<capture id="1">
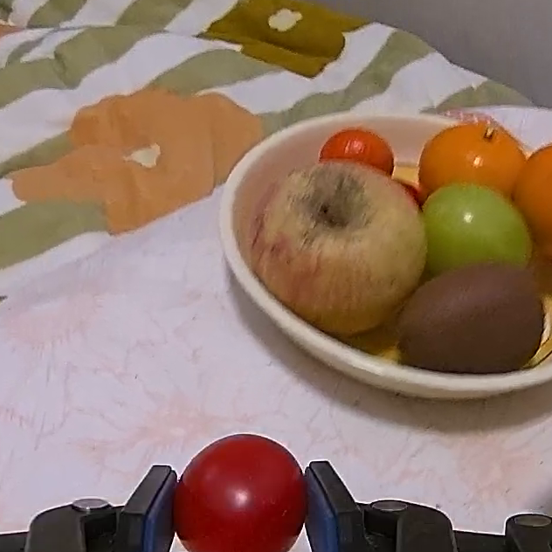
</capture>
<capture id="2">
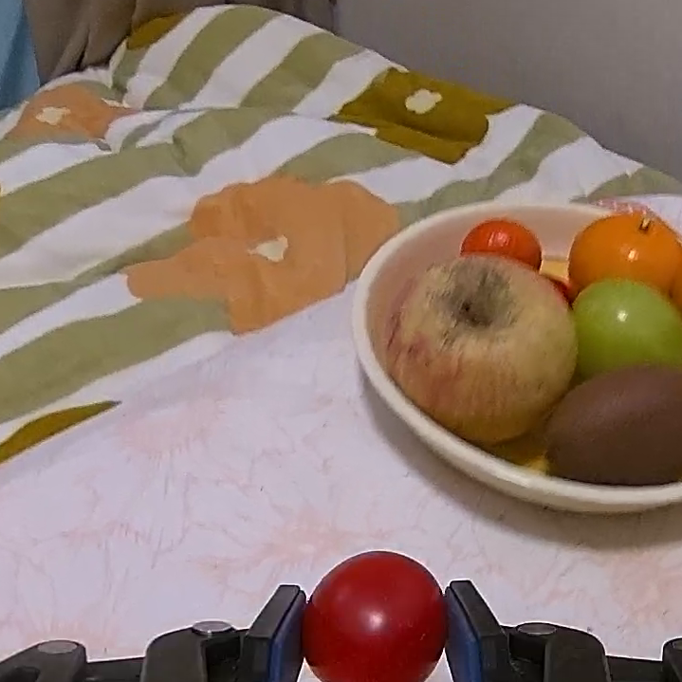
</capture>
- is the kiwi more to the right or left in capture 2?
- Right.
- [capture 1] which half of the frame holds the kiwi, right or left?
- Right.
